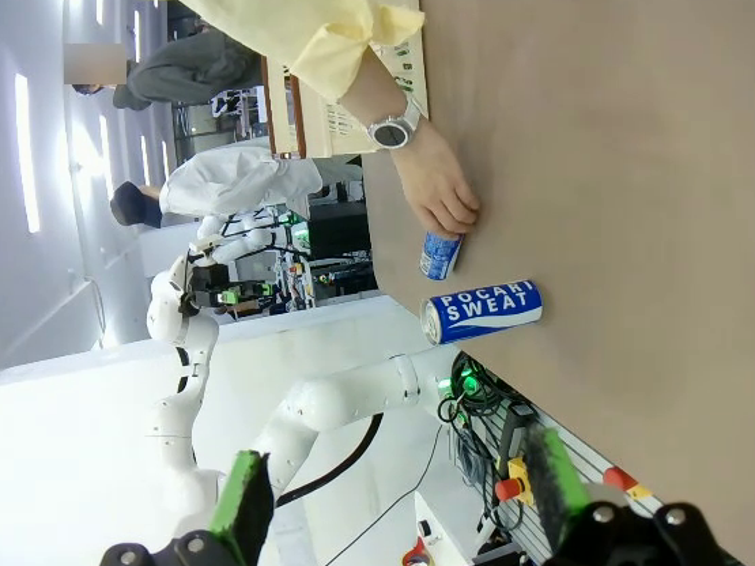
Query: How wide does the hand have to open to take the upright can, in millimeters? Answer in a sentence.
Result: Side to side, the width of the upright can is about 49 millimeters.
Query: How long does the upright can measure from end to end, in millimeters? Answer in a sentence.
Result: The length of the upright can is about 138 millimeters.
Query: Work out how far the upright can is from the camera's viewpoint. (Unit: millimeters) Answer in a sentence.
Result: The upright can is at a depth of 514 millimeters.
